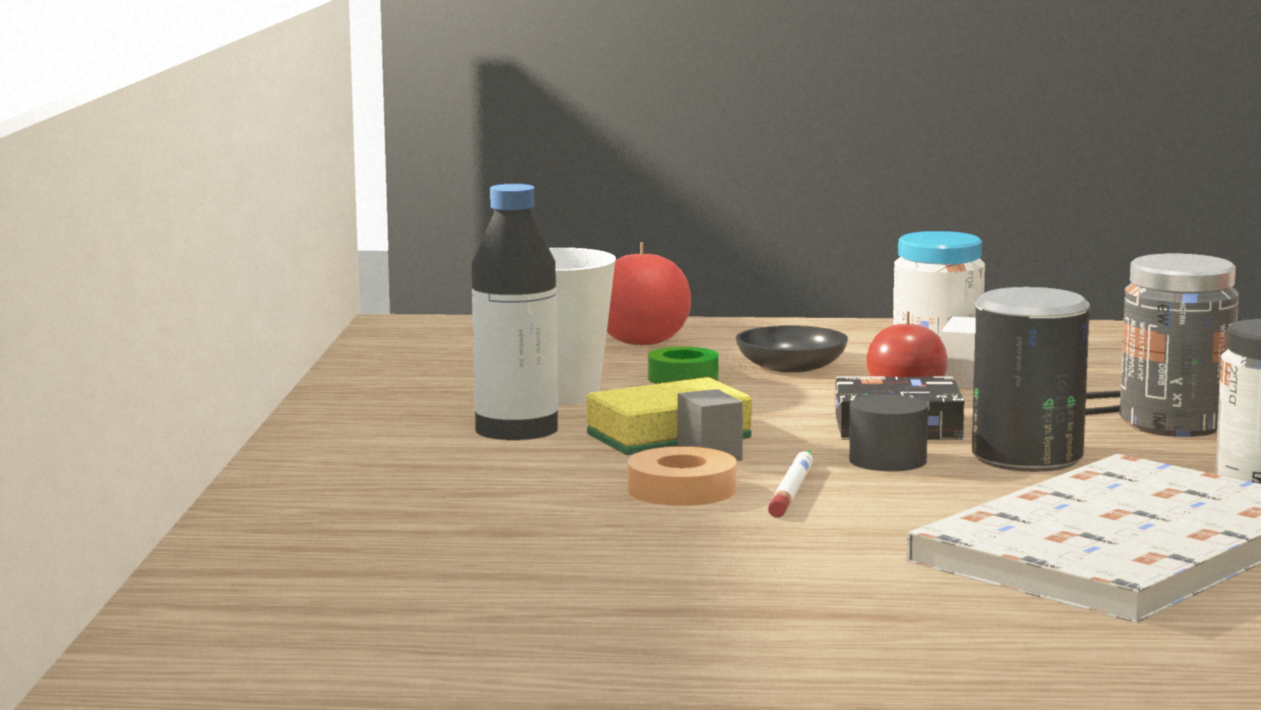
Q1. Which of these is closer to the viewer: the cylinder at x=888, y=432 or the jar at x=938, y=277?
A1. the cylinder

Q2. Tell me how far it is between the cylinder at x=888, y=432 and the sponge at x=648, y=414.
A2. about 0.5 feet

Q3. Check whether the distance from the camera to the spot at pixel x=52, y=266 exceeds 6 feet. True or false?
A3. false

Q4. What depth would a depth sensor at the camera report for the sponge at x=648, y=414?
A4. about 5.1 feet

Q5. Estimate the true distance between the spot at pixel x=1115, y=345 and the jar at x=938, y=277.
A5. about 0.6 feet

Q6. Which one is deeper in the image, the spot at pixel x=472, y=600 or the spot at pixel x=617, y=173?
A6. the spot at pixel x=617, y=173

